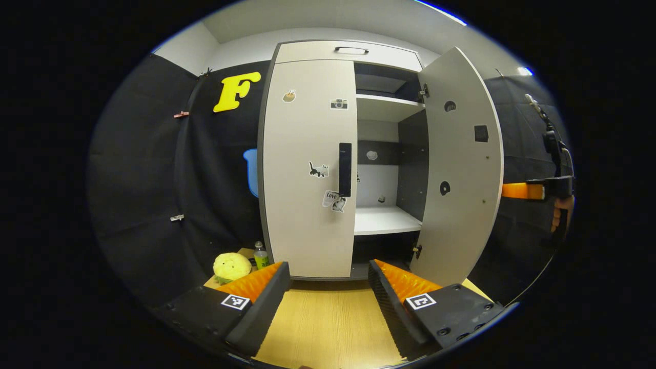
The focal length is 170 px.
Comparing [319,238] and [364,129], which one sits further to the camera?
[364,129]

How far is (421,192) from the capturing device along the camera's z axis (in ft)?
1.67

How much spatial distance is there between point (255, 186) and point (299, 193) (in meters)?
0.48

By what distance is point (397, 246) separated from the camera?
0.68 metres

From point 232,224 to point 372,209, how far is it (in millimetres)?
780

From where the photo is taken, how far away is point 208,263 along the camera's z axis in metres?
0.80

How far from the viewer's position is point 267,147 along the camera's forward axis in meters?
0.41

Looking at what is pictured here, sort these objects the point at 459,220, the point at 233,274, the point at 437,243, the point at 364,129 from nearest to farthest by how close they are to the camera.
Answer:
1. the point at 459,220
2. the point at 437,243
3. the point at 233,274
4. the point at 364,129

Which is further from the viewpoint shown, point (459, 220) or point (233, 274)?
point (233, 274)

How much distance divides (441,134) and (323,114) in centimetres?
33.2

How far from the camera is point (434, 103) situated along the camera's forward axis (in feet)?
1.14

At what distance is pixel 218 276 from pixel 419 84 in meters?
1.13

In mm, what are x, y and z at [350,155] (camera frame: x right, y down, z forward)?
(56, -83, 376)

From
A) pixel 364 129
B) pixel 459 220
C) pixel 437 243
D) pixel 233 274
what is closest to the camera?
pixel 459 220

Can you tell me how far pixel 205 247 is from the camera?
0.80 metres

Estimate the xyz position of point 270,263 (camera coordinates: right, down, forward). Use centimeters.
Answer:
(-19.0, 29.6, 47.8)

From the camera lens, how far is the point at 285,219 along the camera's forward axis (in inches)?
17.53

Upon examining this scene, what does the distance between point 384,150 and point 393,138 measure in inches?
3.51

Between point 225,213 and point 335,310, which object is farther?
point 225,213

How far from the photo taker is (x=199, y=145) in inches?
28.34

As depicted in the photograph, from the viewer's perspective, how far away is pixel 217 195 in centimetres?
78.6

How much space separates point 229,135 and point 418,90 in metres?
0.92

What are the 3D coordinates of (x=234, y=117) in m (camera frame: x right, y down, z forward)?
(-0.514, -0.434, 0.734)
